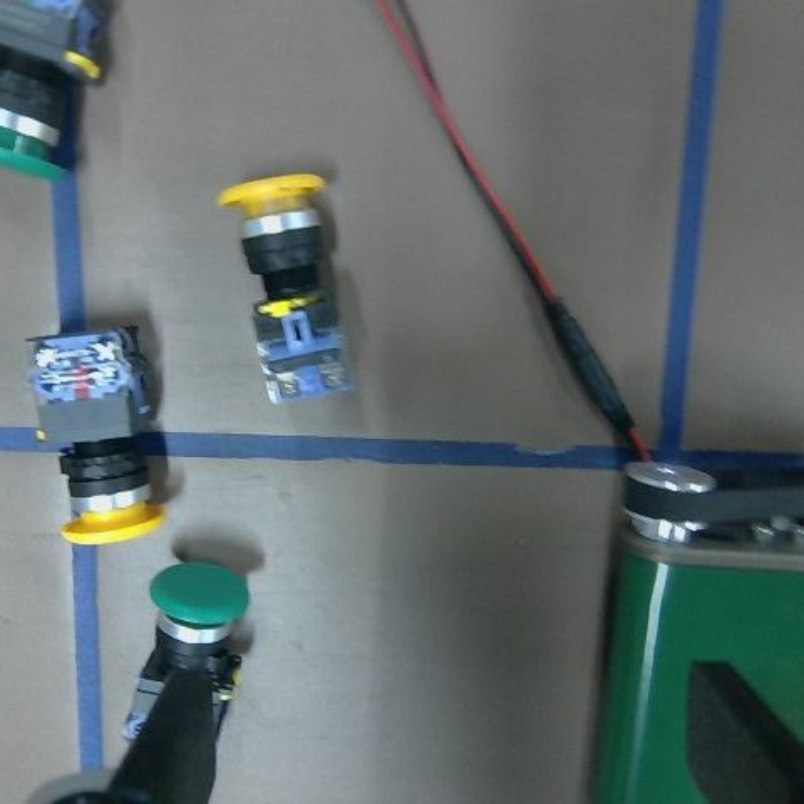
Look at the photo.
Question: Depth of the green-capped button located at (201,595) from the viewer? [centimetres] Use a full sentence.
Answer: From the lens, the green-capped button located at (201,595) is about 29.8 cm away.

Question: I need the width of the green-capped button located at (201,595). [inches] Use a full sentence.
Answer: The physical width of the green-capped button located at (201,595) comes out to 1.5 in.

